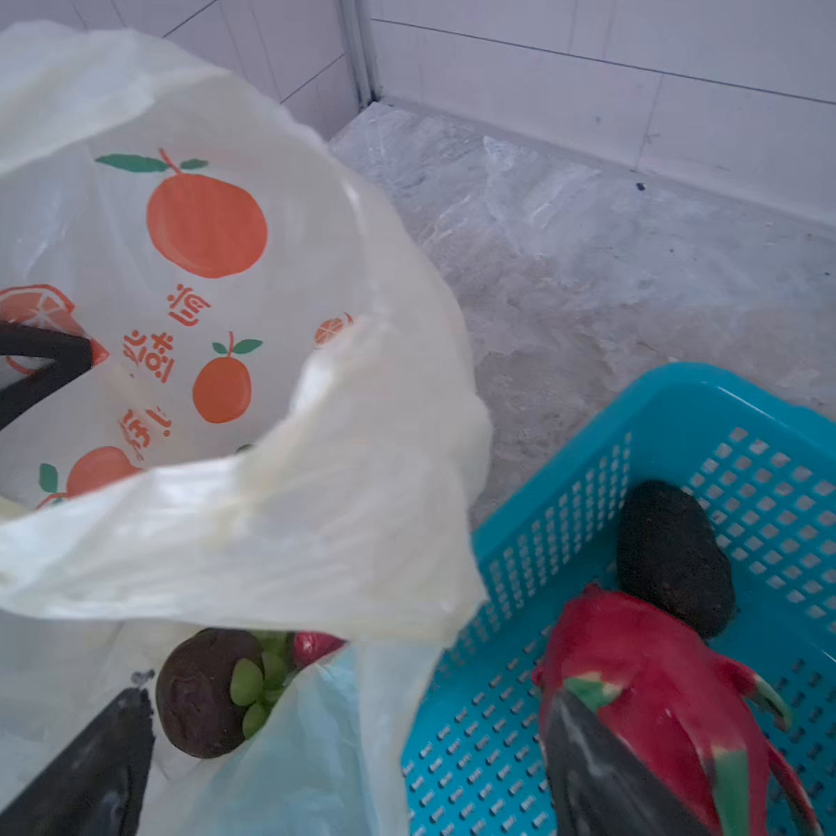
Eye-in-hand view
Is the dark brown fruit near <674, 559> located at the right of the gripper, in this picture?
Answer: yes
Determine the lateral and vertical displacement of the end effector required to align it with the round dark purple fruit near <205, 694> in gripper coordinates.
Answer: 7.9 centimetres left, 13.1 centimetres down
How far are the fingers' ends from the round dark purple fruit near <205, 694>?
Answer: about 18.2 centimetres
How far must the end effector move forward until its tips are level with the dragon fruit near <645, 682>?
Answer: about 8.1 centimetres
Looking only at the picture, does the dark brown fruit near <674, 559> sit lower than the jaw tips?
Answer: no
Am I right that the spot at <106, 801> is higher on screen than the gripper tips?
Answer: no
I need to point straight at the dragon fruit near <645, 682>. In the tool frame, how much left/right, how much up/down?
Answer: 12.9 centimetres right, 9.8 centimetres down
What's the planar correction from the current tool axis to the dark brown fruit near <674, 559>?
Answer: 17.8 centimetres right, 8.8 centimetres down
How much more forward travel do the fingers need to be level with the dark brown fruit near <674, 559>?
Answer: about 14.7 centimetres
